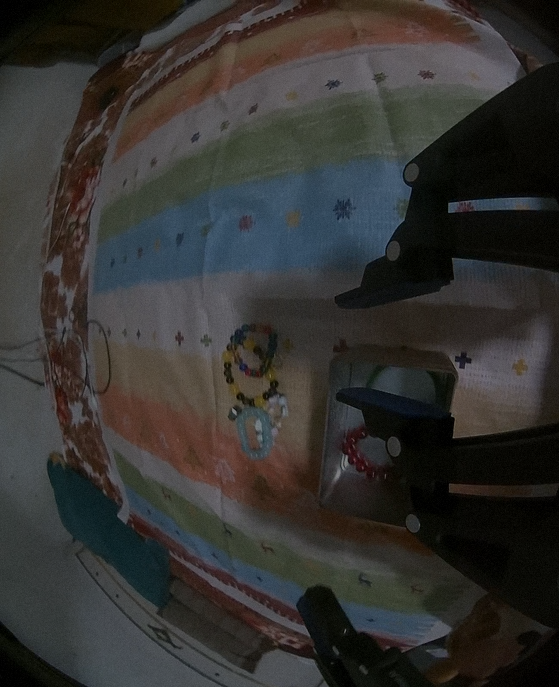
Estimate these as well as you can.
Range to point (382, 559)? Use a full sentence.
Seen from the camera, point (382, 559) lies at a depth of 23.1 cm.

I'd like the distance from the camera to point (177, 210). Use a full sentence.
The camera sees point (177, 210) at a depth of 33.2 cm.

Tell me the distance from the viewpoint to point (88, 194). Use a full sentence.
Point (88, 194) appears at a camera distance of 50.0 cm.

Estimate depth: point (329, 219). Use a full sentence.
Point (329, 219) is at a depth of 23.2 cm.

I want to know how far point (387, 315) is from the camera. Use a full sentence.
Measured from the camera, point (387, 315) is 21.9 cm away.

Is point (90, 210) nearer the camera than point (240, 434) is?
No

